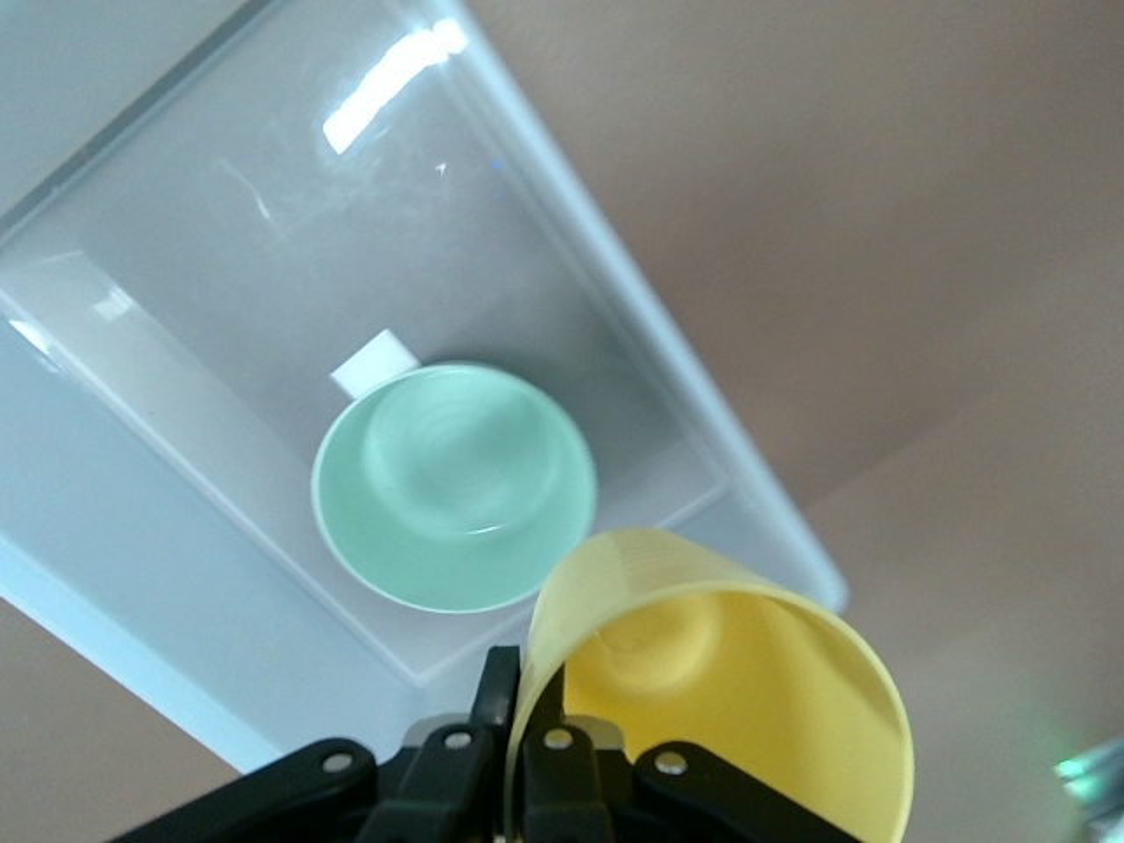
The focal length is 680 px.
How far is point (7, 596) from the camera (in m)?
0.258
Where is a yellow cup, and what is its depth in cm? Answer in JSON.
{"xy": [680, 645], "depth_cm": 21.1}
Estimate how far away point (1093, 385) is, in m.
0.355
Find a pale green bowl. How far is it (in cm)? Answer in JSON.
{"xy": [453, 482], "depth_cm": 34.6}
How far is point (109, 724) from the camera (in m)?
0.390
